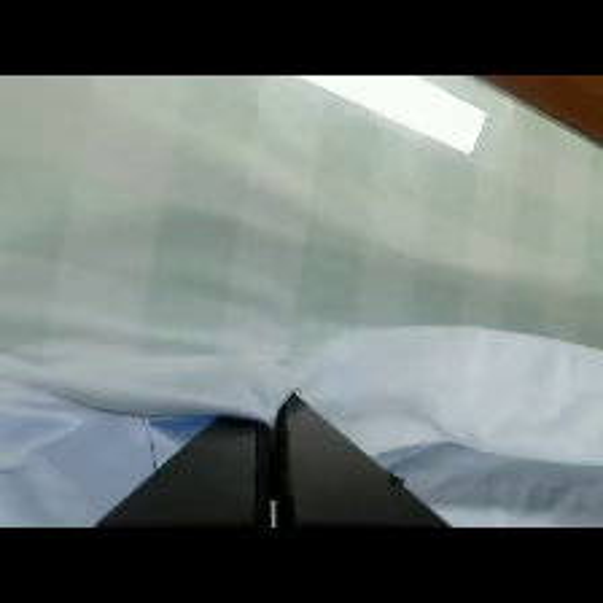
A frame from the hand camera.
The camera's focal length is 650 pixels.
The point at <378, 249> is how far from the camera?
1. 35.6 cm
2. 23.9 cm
1.
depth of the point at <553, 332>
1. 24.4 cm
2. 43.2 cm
2.
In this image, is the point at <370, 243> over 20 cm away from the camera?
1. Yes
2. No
1.
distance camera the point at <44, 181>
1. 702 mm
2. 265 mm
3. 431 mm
2.
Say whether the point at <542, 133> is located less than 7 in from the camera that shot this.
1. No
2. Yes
1.
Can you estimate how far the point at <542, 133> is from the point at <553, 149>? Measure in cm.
1.4 cm.
